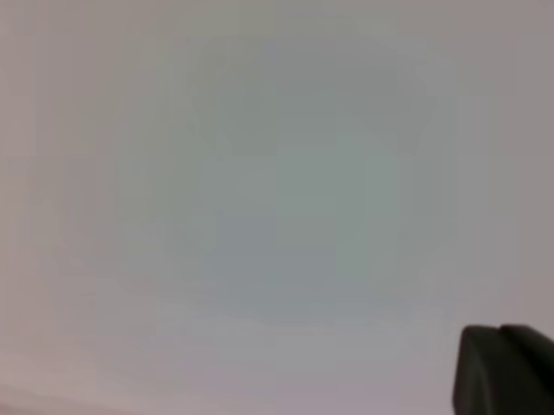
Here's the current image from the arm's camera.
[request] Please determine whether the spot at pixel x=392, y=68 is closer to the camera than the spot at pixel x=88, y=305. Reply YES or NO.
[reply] YES
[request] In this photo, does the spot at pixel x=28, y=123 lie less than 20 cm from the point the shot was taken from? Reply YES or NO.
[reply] NO
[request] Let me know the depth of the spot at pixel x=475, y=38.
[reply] 40.0 cm
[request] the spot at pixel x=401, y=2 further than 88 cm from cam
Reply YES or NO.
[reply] NO
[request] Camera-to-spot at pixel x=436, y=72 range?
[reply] 41.0 cm
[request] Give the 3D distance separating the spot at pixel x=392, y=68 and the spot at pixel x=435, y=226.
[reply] 13.2 cm
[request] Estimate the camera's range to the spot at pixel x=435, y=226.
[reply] 45.9 cm
